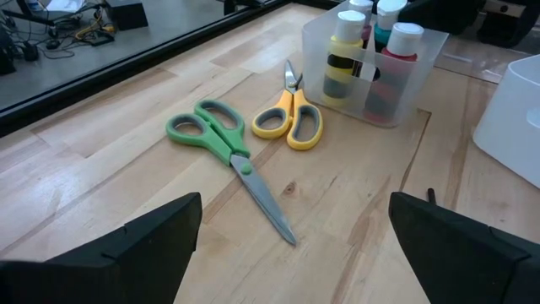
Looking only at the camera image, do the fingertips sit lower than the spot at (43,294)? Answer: no
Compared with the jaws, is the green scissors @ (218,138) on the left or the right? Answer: left
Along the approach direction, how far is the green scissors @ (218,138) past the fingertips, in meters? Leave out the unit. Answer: 0.168
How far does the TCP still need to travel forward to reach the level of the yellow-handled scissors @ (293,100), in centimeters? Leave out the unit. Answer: 24.1
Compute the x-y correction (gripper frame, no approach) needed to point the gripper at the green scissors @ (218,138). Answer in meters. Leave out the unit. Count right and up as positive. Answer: -0.066, -0.024
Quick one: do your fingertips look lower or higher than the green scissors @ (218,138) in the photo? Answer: lower
